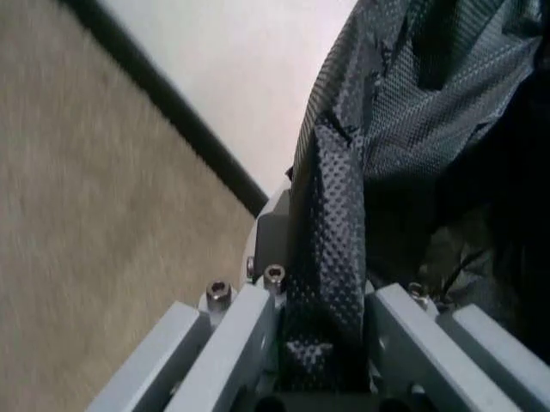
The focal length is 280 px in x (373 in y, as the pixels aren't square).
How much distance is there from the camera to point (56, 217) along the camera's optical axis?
0.320 meters

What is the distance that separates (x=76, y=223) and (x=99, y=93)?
0.147 metres

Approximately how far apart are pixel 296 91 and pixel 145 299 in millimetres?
301

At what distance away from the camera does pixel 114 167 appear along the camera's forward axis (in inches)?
15.07

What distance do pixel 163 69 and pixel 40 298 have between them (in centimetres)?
27.1

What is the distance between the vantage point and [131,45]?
0.397 metres

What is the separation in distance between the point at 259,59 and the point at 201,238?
0.231 meters

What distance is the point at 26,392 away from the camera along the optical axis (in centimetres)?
26.9

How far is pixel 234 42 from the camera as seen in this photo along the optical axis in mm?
370

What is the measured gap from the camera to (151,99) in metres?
0.438

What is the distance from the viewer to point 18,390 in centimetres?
26.5

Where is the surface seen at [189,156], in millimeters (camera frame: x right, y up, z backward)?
(-144, 67, -478)

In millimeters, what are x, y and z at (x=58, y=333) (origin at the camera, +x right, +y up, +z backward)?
(-232, -101, -297)

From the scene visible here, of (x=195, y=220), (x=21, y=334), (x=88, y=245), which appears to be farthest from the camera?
(x=195, y=220)

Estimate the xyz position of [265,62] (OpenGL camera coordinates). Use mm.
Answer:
(-10, 150, -379)

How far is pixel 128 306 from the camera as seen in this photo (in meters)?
0.355

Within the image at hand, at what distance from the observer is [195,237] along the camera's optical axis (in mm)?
454

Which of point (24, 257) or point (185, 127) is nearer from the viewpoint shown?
point (24, 257)

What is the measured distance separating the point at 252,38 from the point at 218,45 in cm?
4.9

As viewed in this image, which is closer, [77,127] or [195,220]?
[77,127]

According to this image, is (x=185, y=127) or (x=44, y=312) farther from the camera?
(x=185, y=127)

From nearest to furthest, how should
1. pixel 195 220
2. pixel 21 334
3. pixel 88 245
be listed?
pixel 21 334 → pixel 88 245 → pixel 195 220

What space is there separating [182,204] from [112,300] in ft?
0.492
